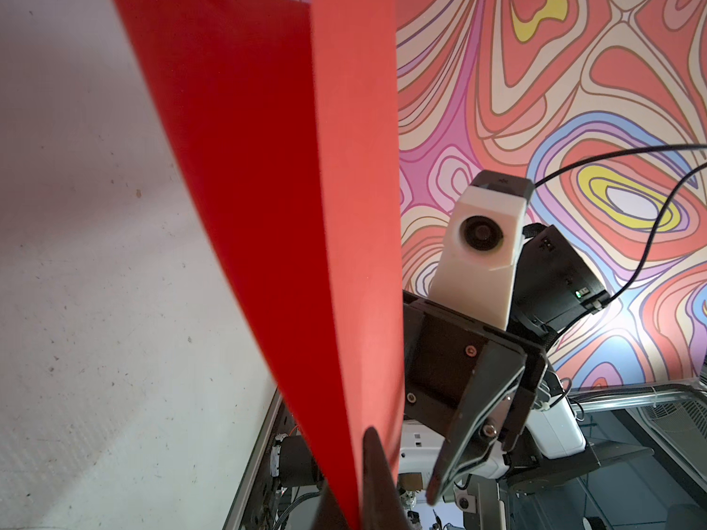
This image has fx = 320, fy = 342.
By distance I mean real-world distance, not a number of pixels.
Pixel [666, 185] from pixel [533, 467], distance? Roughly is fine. 579 mm
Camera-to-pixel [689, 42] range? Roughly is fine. 541 mm
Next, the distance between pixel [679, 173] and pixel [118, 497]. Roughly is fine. 943 mm
